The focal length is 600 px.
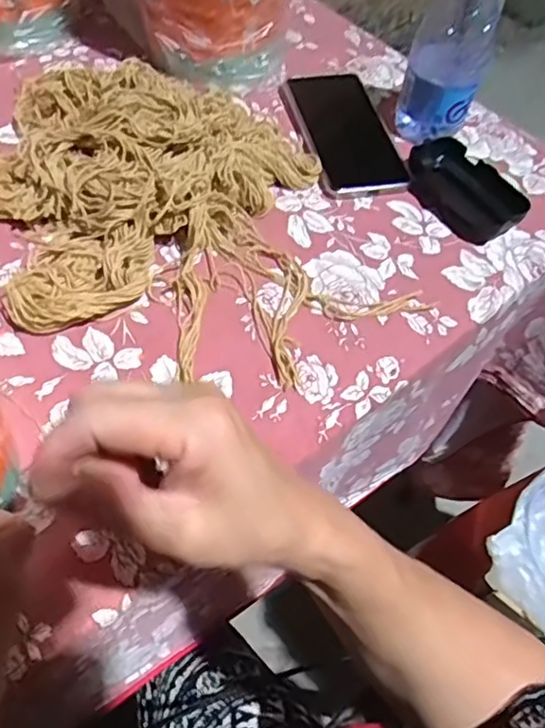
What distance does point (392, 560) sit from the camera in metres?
0.29

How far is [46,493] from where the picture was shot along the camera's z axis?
0.739ft

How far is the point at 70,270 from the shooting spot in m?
0.44

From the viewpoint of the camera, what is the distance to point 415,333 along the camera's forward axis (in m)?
0.45

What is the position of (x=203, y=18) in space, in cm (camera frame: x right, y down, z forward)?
(-6.2, -31.0, 56.1)

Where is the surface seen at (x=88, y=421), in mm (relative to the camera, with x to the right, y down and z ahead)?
(-68, 22, 220)

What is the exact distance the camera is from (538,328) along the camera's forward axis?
0.68 meters

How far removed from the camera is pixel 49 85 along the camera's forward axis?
1.768ft

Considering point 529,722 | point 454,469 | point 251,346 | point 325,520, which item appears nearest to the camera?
point 325,520

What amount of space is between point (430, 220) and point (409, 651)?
361 mm

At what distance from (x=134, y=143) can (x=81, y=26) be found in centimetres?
30.9

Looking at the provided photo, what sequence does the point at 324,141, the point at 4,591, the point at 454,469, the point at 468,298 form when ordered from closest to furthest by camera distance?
the point at 4,591 → the point at 468,298 → the point at 324,141 → the point at 454,469

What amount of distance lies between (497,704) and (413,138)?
48.5 centimetres

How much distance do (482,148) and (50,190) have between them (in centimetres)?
40.3

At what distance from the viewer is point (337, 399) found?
412 millimetres

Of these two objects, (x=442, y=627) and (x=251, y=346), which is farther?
(x=251, y=346)

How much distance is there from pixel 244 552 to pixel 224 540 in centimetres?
1.0

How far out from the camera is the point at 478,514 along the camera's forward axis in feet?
2.28

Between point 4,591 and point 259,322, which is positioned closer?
point 4,591

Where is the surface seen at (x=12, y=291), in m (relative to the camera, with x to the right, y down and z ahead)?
(-0.182, -0.050, 0.420)

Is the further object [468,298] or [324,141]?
[324,141]

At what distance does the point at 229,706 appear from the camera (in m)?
0.50

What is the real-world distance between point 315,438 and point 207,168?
23.0cm
